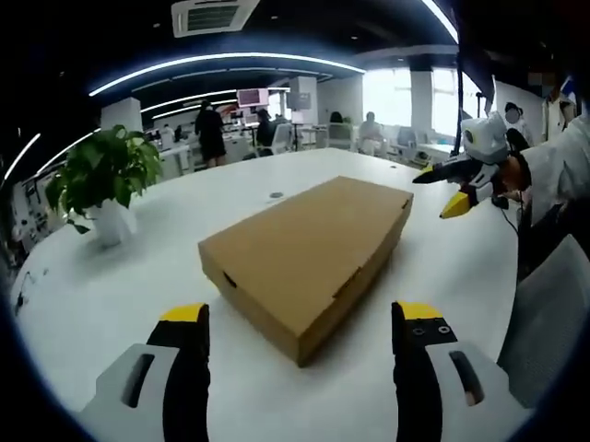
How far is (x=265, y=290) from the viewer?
140mm

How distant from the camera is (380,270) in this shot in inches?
10.76

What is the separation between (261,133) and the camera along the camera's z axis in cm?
267.2

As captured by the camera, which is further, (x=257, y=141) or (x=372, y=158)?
(x=257, y=141)

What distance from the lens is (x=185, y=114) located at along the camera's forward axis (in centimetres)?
494.6

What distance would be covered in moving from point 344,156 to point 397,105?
4678 mm

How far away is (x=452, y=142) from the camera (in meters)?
3.10

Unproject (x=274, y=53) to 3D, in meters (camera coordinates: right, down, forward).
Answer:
(-0.609, -3.636, 3.082)

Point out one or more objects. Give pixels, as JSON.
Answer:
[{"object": "white table", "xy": [111, 305]}]

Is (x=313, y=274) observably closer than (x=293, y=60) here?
Yes

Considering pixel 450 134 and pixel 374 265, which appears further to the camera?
pixel 450 134

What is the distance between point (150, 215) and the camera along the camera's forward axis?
0.48 m

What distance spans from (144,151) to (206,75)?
17.908 ft

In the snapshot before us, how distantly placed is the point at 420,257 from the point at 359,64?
6.01 m

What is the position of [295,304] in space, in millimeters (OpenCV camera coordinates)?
(-5, 60, 129)

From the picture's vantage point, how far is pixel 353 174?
0.70m

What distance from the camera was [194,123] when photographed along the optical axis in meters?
2.21

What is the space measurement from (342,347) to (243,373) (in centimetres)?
10.8
